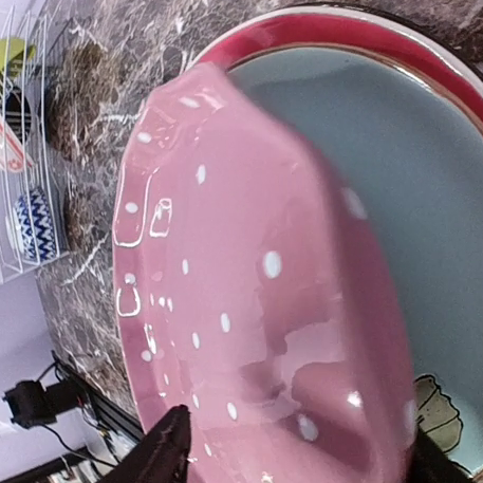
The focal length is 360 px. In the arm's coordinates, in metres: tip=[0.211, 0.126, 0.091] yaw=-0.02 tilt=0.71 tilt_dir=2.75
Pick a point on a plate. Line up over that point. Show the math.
Plate: at (370, 30)
Where the gripper would land: (402, 326)
Gap right in the picture ≈ 0.002 m
Gap up in the picture ≈ 0.116 m
Picture right, in the arm's axes = (cos(yaw), sin(yaw)) = (cos(-0.02), sin(-0.02)) = (1.000, -0.020)
Picture up, in the arm's axes = (-sin(yaw), cos(yaw)) = (0.020, 1.000)
Move = gap right × picture right + gap up × picture up = 0.002 × (1.000, -0.020) + 0.116 × (0.020, 1.000) = (0.004, 0.116) m
Goal = tip + move = (0.211, 0.126) + (0.004, 0.116) = (0.215, 0.242) m
Length of the move = √(0.004² + 0.116²) = 0.116 m
Already lined up (within 0.02 m)? 0.116 ≥ 0.02, so no
